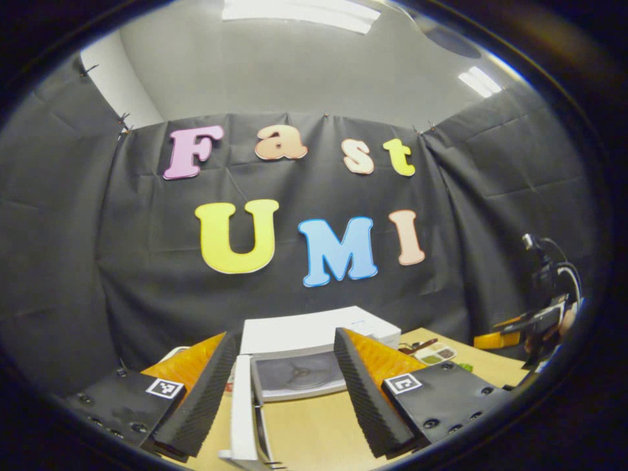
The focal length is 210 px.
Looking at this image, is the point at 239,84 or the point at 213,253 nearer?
the point at 213,253

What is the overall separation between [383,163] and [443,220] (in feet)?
1.671

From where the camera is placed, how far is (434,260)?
1.018 metres

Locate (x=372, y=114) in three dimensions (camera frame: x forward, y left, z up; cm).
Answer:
(214.2, -80.4, 170.4)

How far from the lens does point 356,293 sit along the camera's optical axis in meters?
0.893

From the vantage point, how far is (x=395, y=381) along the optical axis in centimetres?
7.0

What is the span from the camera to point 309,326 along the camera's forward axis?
0.576 meters

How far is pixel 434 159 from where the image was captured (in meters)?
1.195

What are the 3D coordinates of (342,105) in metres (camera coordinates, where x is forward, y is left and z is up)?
(2.012, -0.410, 1.722)

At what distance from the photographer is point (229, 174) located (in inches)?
33.52

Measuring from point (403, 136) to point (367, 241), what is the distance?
3.065 feet

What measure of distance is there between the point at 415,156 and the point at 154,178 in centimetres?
151.7

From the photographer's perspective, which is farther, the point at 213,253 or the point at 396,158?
the point at 396,158

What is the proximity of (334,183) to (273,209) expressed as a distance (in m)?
0.327

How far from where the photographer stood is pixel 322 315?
67.5cm

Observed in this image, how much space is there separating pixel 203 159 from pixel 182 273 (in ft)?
1.999

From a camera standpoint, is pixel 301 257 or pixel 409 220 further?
pixel 409 220

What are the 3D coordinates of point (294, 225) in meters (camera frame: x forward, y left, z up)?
(0.881, 0.081, 0.049)

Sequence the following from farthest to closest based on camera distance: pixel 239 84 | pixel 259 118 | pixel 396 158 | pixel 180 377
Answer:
pixel 239 84 → pixel 396 158 → pixel 259 118 → pixel 180 377

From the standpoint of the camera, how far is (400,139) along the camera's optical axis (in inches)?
46.86

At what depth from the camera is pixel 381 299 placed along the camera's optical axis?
0.914 metres

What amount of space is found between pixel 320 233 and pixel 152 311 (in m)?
0.814

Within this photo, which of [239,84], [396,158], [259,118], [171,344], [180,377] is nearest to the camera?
[180,377]
